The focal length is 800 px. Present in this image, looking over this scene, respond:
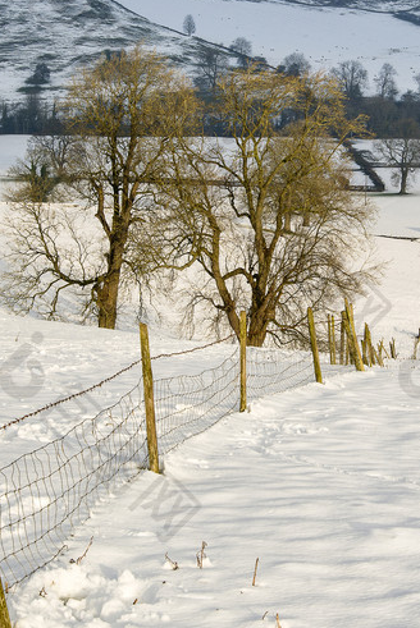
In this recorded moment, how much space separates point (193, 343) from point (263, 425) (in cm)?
1356

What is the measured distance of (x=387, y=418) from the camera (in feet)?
39.9

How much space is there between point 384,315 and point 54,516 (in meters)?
35.3

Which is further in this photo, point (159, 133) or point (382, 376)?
point (159, 133)

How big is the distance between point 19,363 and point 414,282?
128 feet

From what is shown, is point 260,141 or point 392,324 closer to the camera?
point 260,141

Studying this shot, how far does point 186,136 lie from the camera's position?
26.6 metres

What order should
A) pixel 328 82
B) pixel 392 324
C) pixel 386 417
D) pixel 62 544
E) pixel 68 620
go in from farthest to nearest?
1. pixel 392 324
2. pixel 328 82
3. pixel 386 417
4. pixel 62 544
5. pixel 68 620

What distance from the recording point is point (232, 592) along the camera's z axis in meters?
5.92

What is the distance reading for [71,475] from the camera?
29.4 feet

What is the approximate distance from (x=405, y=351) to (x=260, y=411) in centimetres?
1893

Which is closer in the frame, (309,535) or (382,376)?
(309,535)

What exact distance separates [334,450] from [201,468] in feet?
6.15

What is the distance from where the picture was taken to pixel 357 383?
1622 cm

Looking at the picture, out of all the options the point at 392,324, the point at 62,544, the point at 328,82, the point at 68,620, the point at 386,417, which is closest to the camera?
the point at 68,620

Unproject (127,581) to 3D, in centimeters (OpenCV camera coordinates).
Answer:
(-57, 188, 601)

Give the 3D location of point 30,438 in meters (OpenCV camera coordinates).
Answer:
(-2.17, 1.48, 10.22)

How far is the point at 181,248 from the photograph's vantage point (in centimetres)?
2659

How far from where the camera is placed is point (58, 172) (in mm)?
27447

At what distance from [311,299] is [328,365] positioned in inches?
266

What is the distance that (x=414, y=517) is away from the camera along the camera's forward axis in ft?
24.0

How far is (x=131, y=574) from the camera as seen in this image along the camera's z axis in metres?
6.14

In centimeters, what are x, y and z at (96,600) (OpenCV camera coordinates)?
(-76, 194, 583)
